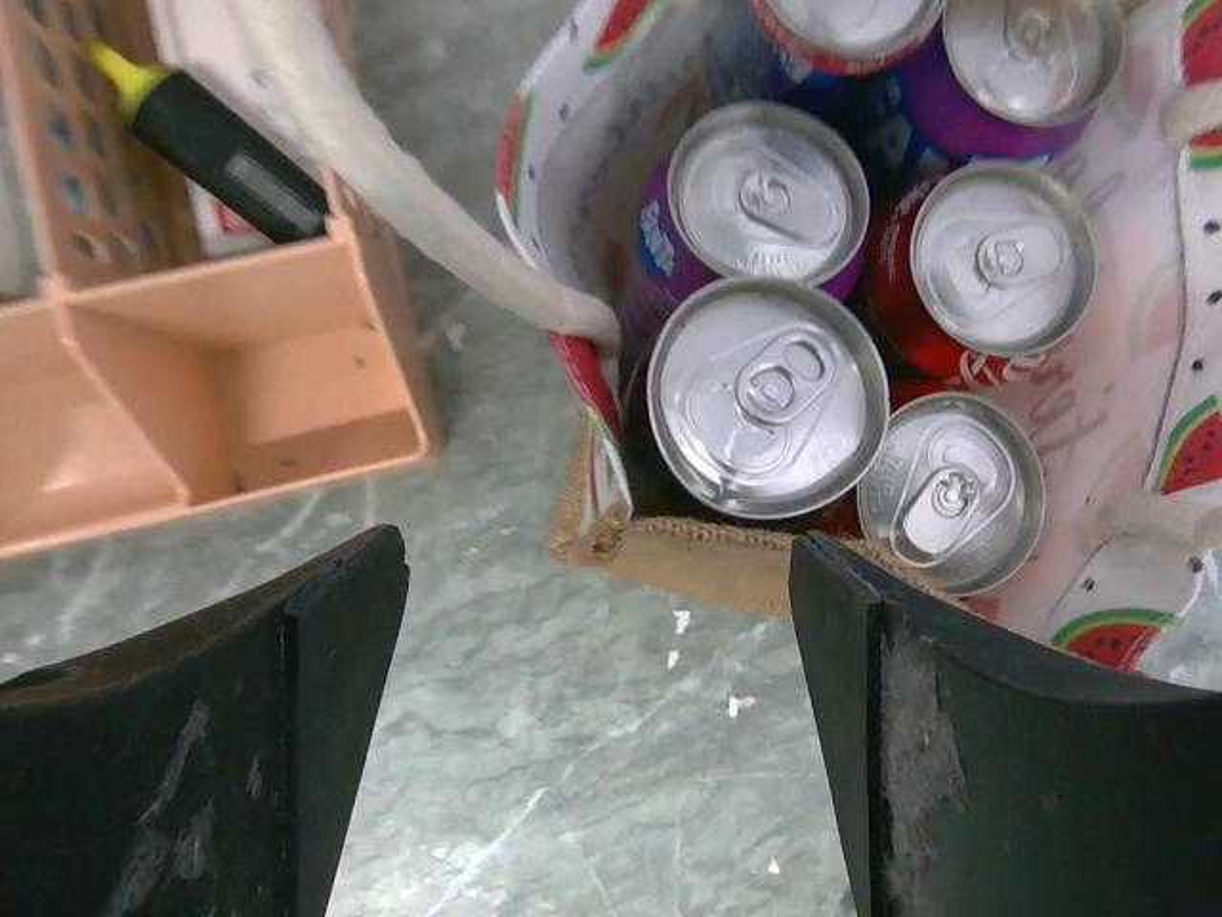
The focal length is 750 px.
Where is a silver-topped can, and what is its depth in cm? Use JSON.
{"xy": [951, 497], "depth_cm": 19.7}
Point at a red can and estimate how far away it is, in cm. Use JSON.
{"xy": [982, 272], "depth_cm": 20.0}
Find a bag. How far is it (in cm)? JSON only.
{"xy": [1117, 411], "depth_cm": 21.1}
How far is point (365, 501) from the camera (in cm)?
29.6
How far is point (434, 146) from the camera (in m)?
0.306
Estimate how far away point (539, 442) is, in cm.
30.4
